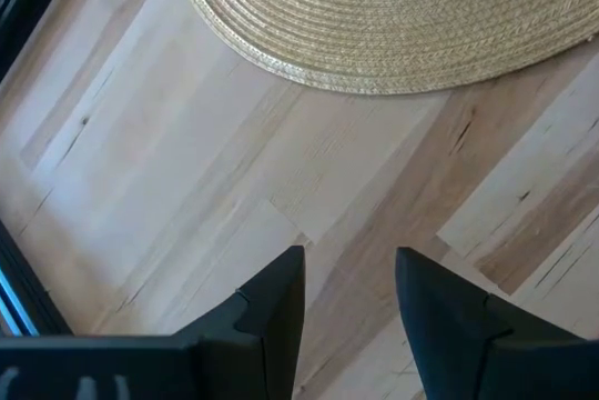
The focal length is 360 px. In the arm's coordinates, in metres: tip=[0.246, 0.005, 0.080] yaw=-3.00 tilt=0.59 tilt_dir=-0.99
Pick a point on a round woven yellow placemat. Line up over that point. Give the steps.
Round woven yellow placemat: pixel (354, 46)
Where the gripper would land: (385, 267)
Offset right in the picture: about -0.012 m
Offset up in the picture: about 0.123 m
Picture right, in the arm's axes = (cos(yaw), sin(yaw)) = (cos(-3.00), sin(-3.00)) = (-0.990, -0.141)
Picture up, in the arm's axes = (-sin(yaw), cos(yaw)) = (0.141, -0.990)
Move = offset right * picture right + offset up * picture up = -0.012 * (-0.990, -0.141) + 0.123 * (0.141, -0.990) = (0.029, -0.120) m
New position = tip + move = (0.246, 0.005) + (0.029, -0.120) = (0.275, -0.115) m
Distance to move = sqrt(0.029^2 + (-0.120)^2) = 0.123 m
Lined up before moving (within 0.02 m)? 0.123 >= 0.02, so no
